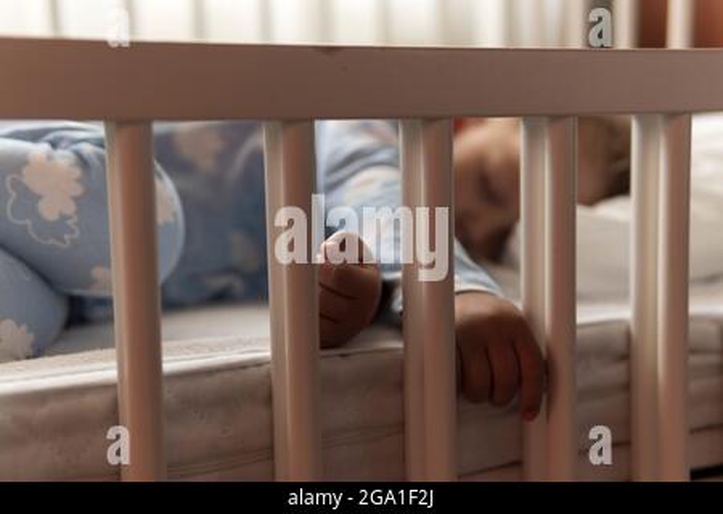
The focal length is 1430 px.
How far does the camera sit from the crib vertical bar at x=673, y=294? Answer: Depth: 795 mm.
